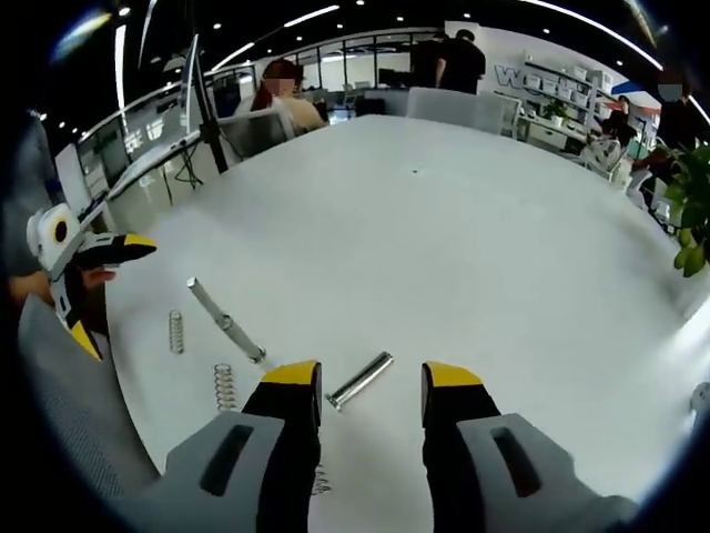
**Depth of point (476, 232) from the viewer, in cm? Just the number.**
28.9

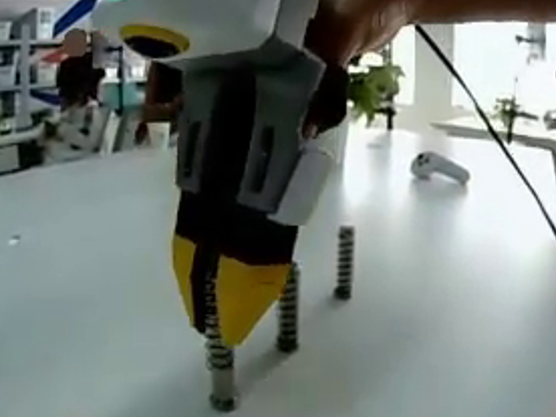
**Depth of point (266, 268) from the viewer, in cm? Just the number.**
17.4

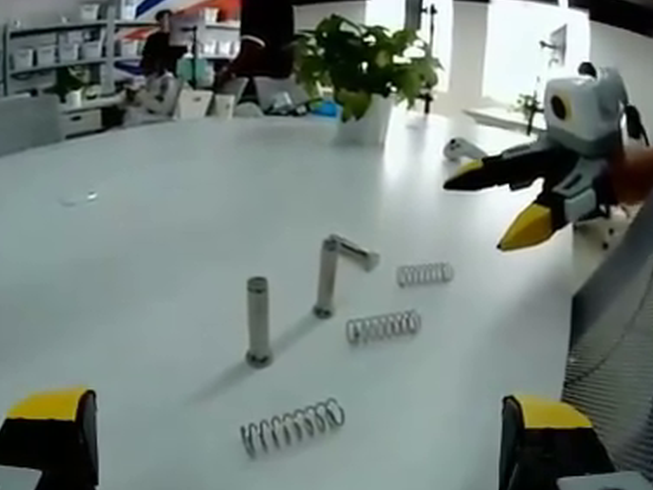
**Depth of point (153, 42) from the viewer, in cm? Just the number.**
272.4

